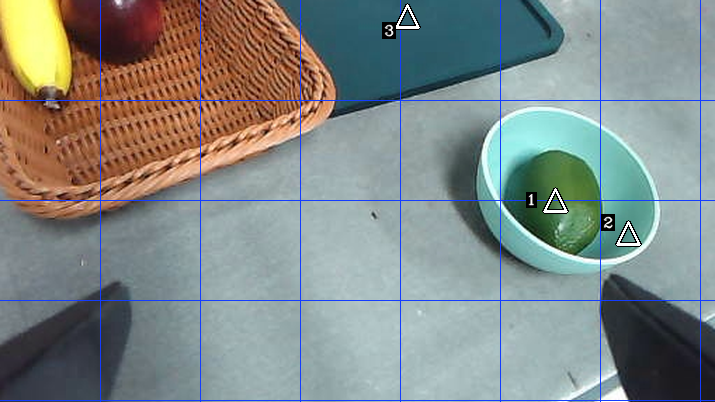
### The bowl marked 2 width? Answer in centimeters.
12.0 centimetres

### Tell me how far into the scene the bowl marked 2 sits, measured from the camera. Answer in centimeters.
41.7 centimetres

